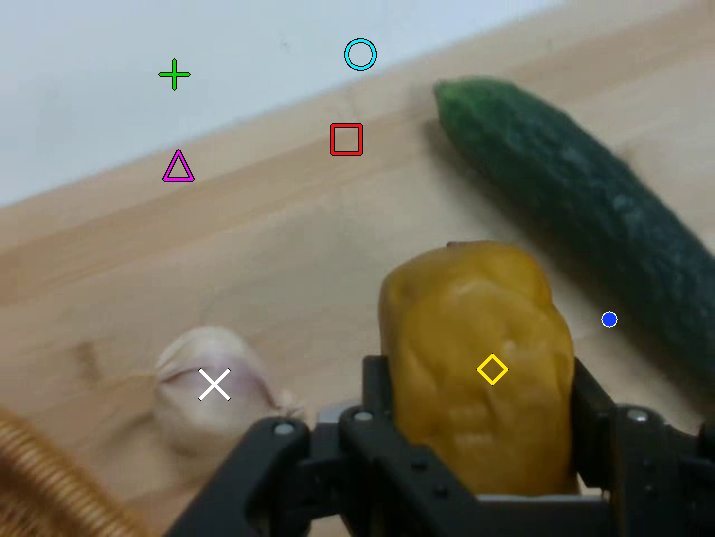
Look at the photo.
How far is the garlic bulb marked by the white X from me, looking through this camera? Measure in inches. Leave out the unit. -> 9.9
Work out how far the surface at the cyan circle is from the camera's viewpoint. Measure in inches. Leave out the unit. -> 12.3
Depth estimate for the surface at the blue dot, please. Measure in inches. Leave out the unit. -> 11.4
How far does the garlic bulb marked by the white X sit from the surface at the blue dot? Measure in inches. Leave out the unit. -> 6.6
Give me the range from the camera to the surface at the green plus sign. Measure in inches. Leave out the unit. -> 12.4
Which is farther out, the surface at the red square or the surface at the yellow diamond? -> surface at the red square
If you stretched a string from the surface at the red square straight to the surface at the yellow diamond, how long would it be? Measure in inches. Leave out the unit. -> 7.2
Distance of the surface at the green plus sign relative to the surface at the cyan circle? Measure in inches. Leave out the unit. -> 3.4
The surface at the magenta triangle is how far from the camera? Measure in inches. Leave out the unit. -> 12.1
